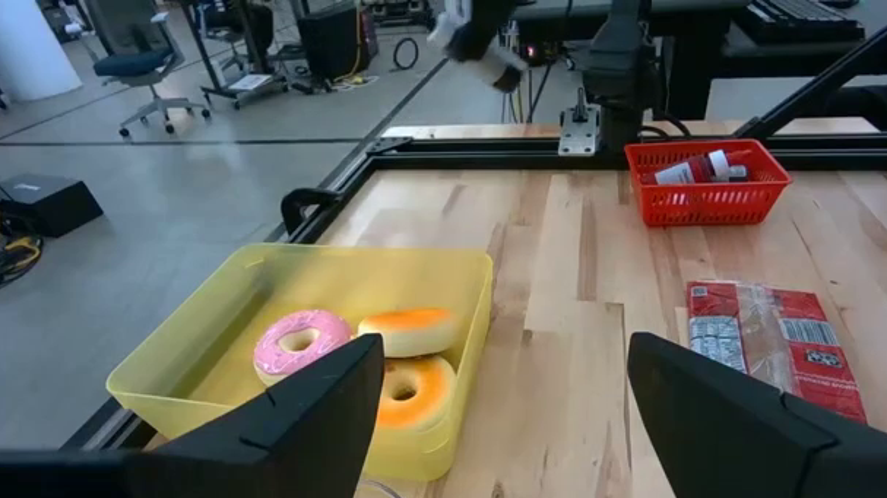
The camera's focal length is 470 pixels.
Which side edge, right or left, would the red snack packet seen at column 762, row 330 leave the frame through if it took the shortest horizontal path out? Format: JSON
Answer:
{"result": "right"}
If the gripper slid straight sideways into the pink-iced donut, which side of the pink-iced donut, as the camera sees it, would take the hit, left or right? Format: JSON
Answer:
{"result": "right"}
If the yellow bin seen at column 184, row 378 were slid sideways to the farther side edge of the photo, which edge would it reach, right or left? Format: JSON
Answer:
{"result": "right"}
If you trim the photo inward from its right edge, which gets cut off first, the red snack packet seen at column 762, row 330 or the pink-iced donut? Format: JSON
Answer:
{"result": "the red snack packet"}
